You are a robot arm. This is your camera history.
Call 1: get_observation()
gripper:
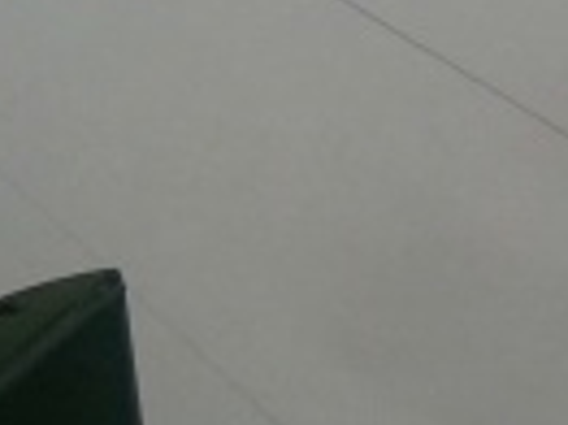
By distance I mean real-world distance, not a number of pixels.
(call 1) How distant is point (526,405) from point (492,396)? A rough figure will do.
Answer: 8 millimetres.
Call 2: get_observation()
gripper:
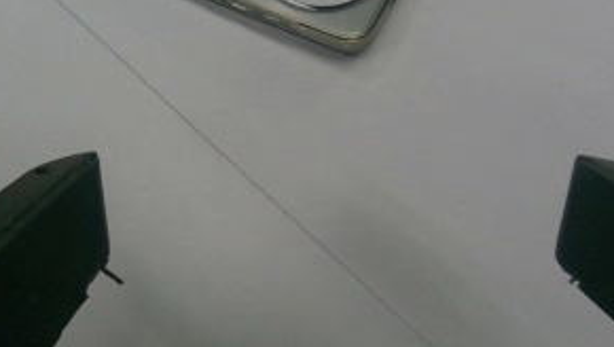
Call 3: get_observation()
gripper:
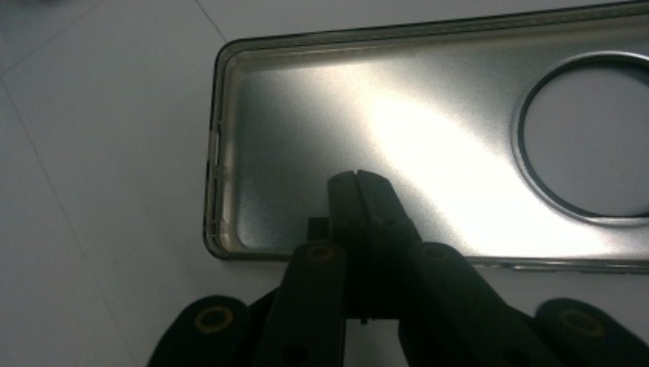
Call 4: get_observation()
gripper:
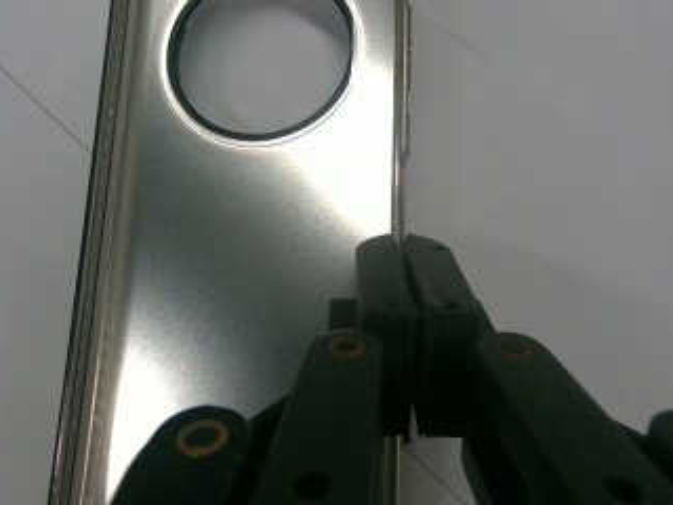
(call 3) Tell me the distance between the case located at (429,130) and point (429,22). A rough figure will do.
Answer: 42 millimetres.
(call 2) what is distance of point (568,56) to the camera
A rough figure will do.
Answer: 176 millimetres.
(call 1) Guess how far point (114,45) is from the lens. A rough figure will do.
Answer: 278 millimetres.
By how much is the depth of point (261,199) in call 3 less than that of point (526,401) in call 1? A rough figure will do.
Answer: 66 millimetres.
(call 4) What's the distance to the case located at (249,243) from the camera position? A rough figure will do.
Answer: 102 millimetres.
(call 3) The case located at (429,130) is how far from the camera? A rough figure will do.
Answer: 116 millimetres.
